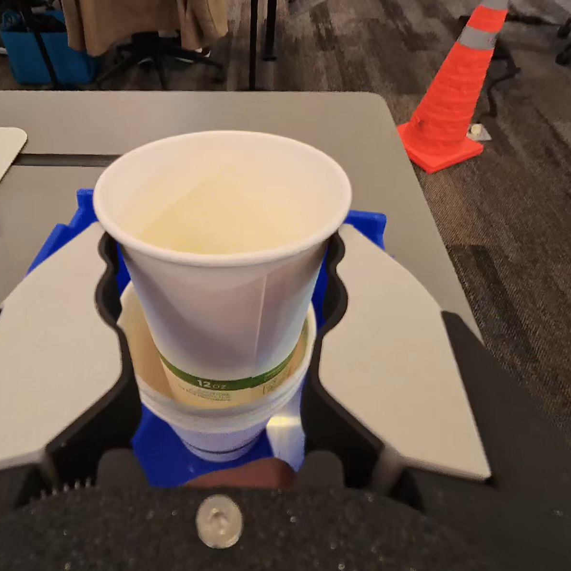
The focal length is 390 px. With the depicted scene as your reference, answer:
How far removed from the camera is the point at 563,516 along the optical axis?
6.4cm

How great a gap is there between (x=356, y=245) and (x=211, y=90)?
6.865 ft

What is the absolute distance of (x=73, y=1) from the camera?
123.9cm

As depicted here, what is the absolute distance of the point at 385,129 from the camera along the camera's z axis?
0.504 m

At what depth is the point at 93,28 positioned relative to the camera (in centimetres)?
130.3

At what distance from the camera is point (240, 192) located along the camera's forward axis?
6.18 inches

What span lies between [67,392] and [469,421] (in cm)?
7.0

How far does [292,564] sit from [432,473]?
0.027m

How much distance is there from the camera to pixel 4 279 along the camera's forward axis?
1.043 feet

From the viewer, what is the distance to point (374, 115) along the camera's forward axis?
52.1 centimetres

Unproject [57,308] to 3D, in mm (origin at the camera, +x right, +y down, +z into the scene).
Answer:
(-52, 5, 81)

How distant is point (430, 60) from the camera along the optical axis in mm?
2229

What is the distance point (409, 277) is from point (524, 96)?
2.431 m

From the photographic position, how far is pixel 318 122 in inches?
19.80

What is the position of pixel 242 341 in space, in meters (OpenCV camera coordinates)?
(-0.015, 0.018, 0.128)

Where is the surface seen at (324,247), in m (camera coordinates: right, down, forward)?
(0.011, -0.013, 0.123)
